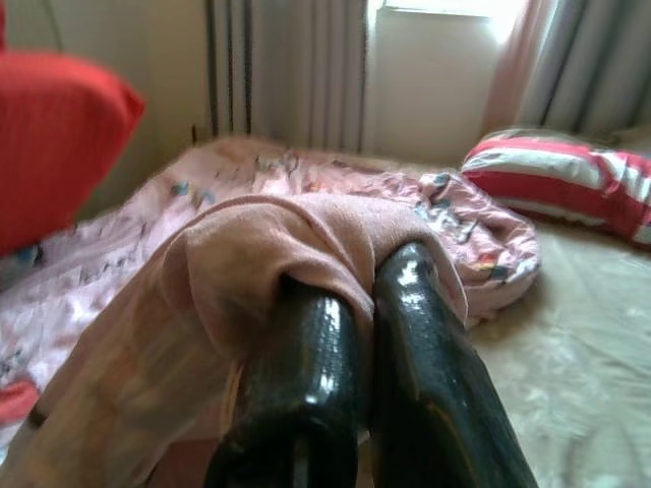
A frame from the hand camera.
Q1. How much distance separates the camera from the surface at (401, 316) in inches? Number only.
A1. 2.5

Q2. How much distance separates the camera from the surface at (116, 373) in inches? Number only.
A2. 5.6

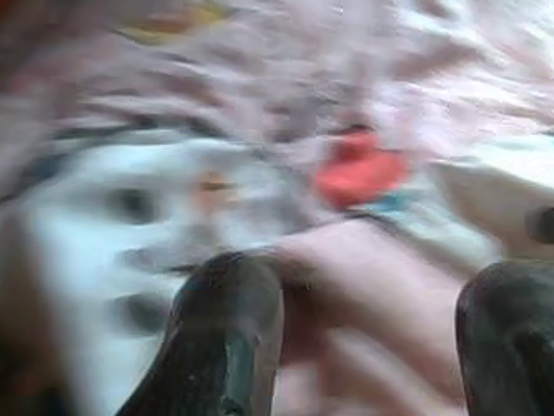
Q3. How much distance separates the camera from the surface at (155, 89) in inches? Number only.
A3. 15.7

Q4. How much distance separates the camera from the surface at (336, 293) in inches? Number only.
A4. 11.1

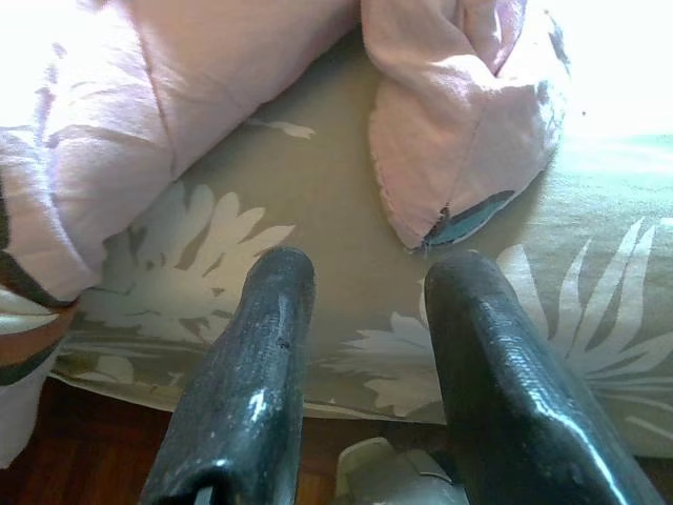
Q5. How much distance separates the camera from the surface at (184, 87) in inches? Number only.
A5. 5.9

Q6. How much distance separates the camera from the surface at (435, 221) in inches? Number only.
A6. 5.9

